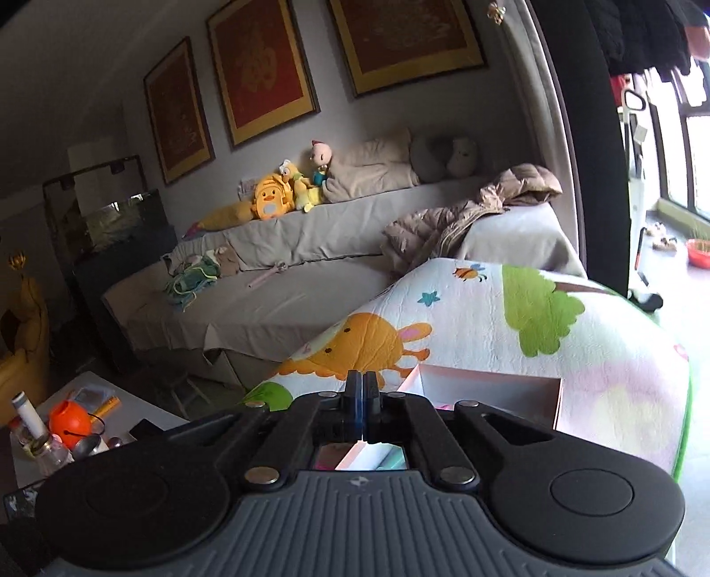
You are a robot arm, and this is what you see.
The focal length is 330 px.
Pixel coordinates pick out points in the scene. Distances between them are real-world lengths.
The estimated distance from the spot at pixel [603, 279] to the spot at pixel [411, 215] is 3 feet.
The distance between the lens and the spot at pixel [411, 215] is 4 feet.
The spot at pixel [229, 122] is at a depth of 6 feet.
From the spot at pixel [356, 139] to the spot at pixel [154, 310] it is 5 feet.
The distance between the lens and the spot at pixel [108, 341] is 6 feet.
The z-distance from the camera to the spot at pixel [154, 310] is 6 feet.
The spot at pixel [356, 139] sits 5 feet from the camera.
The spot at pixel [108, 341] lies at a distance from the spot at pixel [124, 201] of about 4 feet.
